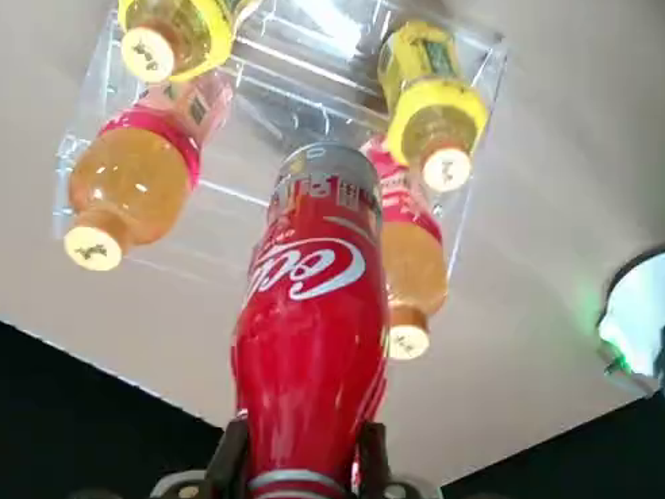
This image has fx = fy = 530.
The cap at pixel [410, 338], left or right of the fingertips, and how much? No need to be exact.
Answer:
5 centimetres right.
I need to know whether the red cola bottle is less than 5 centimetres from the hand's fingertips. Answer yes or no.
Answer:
Yes.
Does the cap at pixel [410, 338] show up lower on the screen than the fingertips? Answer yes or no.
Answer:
No.
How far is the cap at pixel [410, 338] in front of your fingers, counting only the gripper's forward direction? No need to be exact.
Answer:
15 centimetres.
